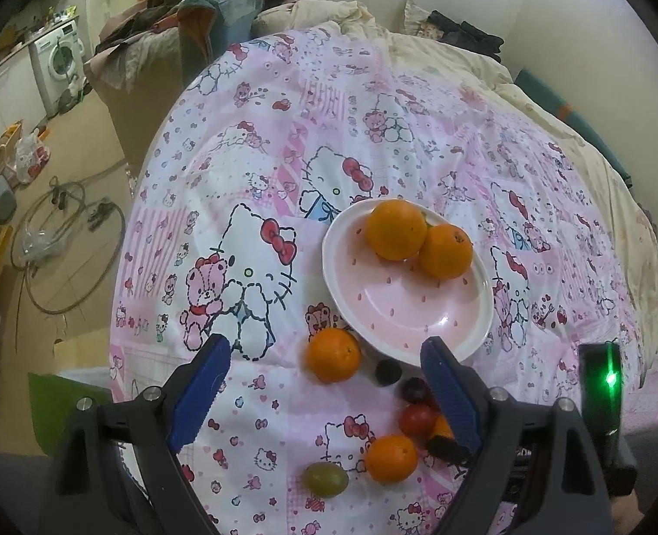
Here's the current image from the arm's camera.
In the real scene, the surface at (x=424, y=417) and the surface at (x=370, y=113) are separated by 44.2 cm, point to point.
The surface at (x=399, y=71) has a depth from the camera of 60.0 cm.
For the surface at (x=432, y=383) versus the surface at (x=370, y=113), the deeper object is the surface at (x=370, y=113).
